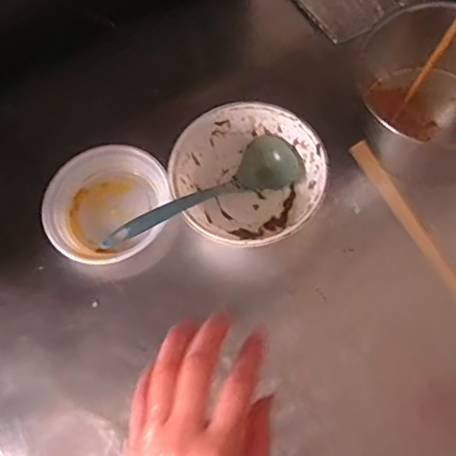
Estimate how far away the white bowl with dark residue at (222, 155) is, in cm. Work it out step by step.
Edges: (167, 174), (329, 174)
True size ≈ 17.8 cm
Apparent size = 329 − 167 = 162 px
Focal length ≈ 560 px
Distance = focal length × true size / apparent size = 560 × 17.8 / 162 = 61.5 cm
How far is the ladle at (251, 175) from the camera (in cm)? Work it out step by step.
Edges: (102, 242), (304, 172)
True size ≈ 22.7 cm
Apparent size = √((304 − 102)² + (242 − 172)²) = 214 px
Distance = focal length × true size / apparent size = 560 × 22.7 / 214 = 59.4 cm
